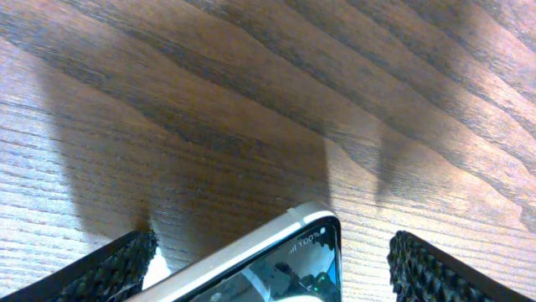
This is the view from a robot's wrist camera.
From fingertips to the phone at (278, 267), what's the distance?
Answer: About 2.9 cm.
